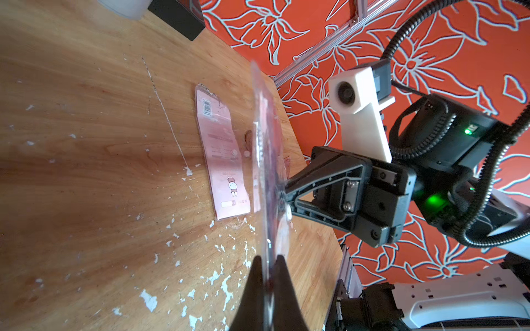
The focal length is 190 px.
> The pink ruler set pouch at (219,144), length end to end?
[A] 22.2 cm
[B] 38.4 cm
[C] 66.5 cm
A
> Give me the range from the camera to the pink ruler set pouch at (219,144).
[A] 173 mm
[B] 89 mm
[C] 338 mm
C
